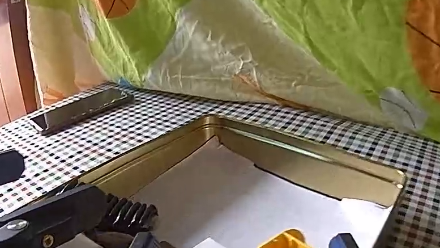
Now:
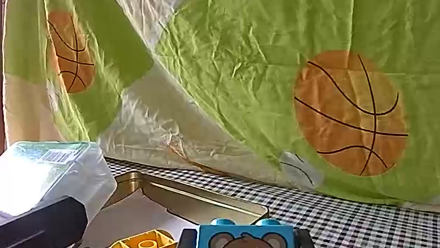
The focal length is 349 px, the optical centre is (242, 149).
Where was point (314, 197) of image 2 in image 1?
[416, 142]
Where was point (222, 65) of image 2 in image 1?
out of view
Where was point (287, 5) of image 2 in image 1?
out of view
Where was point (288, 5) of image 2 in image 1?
out of view
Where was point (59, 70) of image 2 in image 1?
out of view
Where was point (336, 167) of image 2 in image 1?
out of view
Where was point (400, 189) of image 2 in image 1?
out of view
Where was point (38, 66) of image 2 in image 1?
out of view
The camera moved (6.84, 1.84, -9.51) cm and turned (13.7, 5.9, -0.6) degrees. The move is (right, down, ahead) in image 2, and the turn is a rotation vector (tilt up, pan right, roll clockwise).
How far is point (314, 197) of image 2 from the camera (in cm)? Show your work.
Match in image 1: (416, 142)
Lens distortion: too large to triangulate
Estimated depth: about 49.3 cm
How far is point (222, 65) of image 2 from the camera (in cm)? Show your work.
Match in image 1: out of view, so can't triangulate
Estimated depth: about 48.0 cm
